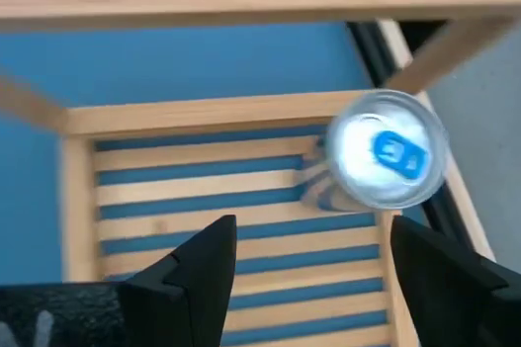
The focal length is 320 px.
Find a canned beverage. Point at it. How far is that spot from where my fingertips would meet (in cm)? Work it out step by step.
Where the fingertips would meet: at (320, 230), depth ≈ 10.9 cm
Canned beverage: at (375, 164), depth ≈ 12.7 cm
Forward = object depth − fingertip depth = 12.7 − 10.9 = 1.8 cm
Right of the fingertips ≈ 2.3 cm
Down from the fingertips ≈ -2.3 cm
Distance = √(forward² + right² + down²) = √(1.8² + 2.3² + (-2.3)²) = 3.7 cm
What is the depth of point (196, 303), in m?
0.07
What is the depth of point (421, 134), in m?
0.13
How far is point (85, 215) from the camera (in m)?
0.23
